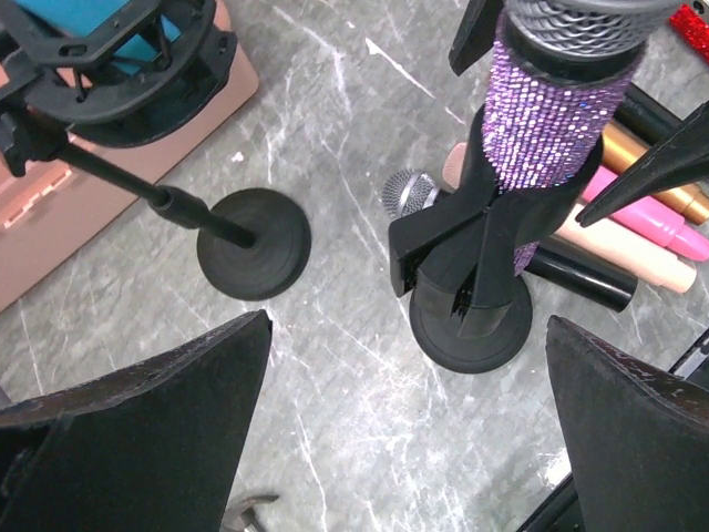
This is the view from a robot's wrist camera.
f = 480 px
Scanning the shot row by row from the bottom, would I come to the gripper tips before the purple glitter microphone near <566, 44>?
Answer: Yes.
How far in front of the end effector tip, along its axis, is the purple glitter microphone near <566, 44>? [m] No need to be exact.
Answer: 0.04 metres ahead.
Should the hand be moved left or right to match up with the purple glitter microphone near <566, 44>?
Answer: I'm going with right.
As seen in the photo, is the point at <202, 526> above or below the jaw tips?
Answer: In the photo, the point at <202, 526> is below the jaw tips.
